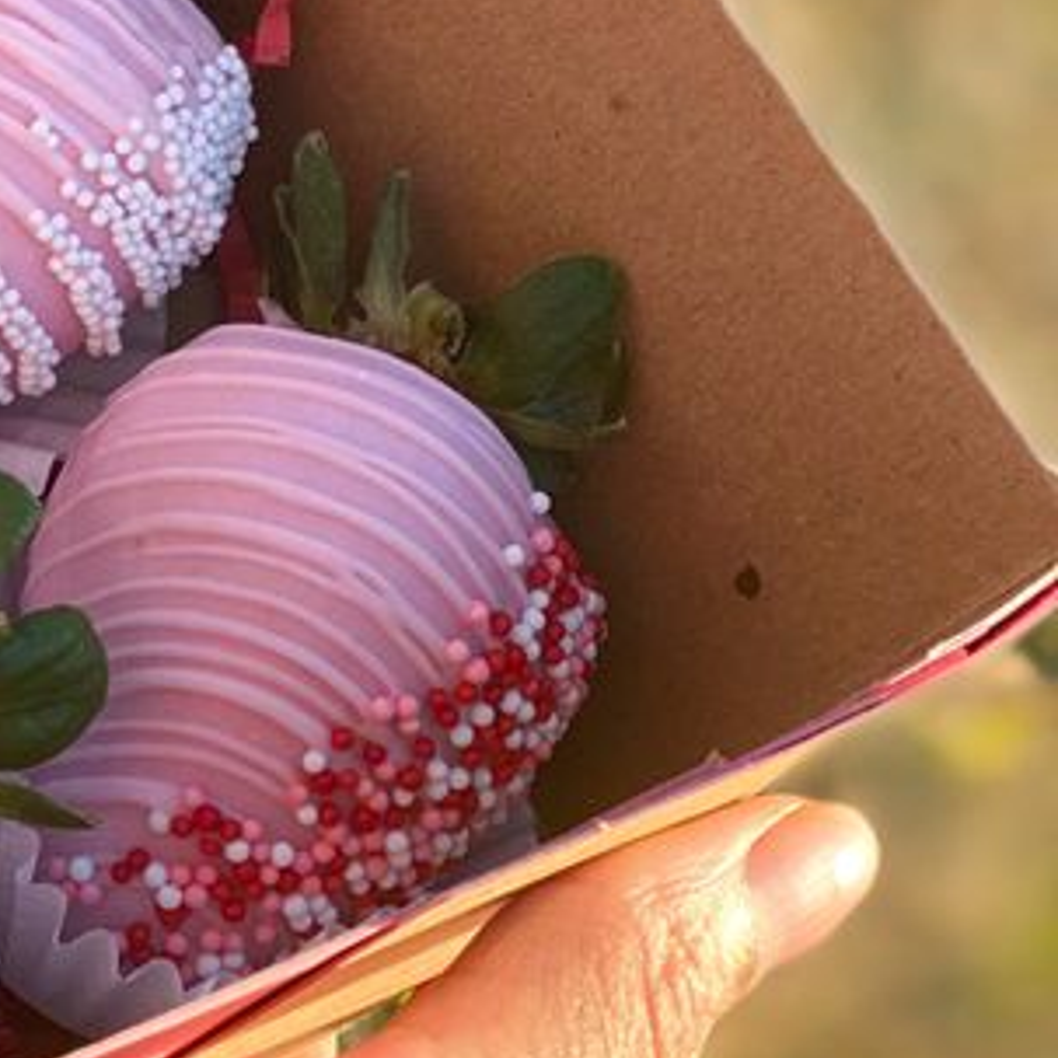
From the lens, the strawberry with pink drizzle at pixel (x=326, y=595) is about 0.468 meters away.
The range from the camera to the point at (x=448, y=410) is 0.473 meters.
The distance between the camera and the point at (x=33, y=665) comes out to 0.458 meters.
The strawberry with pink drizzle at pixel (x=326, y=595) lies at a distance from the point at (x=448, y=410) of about 0.019 meters.
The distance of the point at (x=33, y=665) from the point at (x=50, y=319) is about 0.042 meters.
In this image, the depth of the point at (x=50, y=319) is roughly 0.490 meters.
